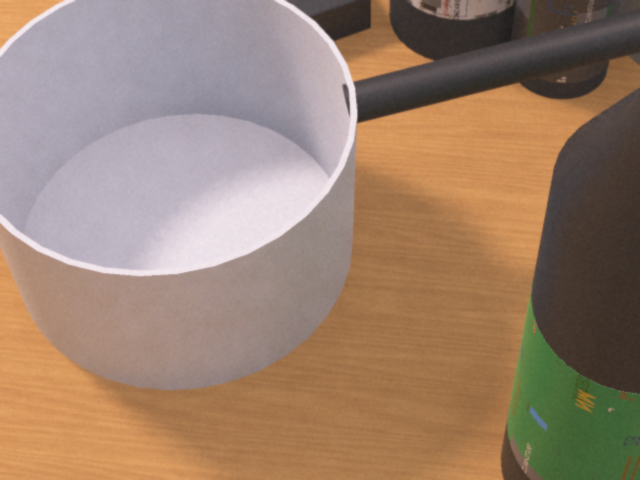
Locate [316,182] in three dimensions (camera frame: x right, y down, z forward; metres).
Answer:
(-0.002, -0.034, 0.807)

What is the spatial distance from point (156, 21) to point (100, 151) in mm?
95

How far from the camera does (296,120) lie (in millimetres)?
805

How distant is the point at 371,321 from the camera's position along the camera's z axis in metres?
0.76

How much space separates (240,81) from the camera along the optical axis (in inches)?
31.82

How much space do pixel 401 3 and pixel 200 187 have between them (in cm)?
17.3

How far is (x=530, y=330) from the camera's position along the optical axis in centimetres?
58.3

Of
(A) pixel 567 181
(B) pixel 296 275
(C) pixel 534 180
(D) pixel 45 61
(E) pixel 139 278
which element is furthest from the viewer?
(C) pixel 534 180

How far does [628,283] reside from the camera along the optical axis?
1.615ft

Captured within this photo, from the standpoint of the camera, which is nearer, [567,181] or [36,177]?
[567,181]

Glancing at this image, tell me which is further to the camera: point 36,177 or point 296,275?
point 36,177

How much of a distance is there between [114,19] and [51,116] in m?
0.07

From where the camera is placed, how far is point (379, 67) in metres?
0.86

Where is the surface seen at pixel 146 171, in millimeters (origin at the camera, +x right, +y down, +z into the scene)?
(-104, -41, 815)

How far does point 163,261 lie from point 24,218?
0.285 ft

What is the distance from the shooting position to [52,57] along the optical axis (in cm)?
75.9

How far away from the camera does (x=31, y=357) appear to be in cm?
74.7

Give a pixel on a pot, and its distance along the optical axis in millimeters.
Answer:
(206, 173), 813 millimeters
